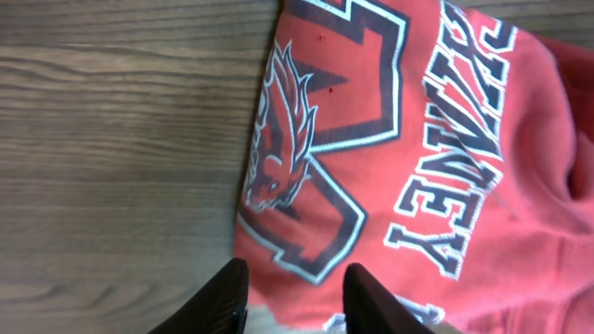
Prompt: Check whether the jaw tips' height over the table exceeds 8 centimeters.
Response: yes

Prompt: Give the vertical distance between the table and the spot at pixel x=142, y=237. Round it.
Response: 0 centimeters

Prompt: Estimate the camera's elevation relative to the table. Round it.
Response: 18 centimeters

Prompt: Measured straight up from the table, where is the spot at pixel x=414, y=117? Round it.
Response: 5 centimeters

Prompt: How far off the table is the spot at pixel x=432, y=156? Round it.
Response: 5 centimeters

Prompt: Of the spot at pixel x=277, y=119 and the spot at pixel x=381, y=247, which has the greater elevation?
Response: the spot at pixel x=381, y=247

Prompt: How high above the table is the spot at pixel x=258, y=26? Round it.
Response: 0 centimeters

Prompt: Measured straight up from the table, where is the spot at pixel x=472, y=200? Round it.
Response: 5 centimeters

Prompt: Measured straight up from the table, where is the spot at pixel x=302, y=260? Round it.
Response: 5 centimeters

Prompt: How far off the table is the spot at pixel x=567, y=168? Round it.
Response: 6 centimeters

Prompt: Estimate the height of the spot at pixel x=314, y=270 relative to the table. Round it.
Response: 5 centimeters

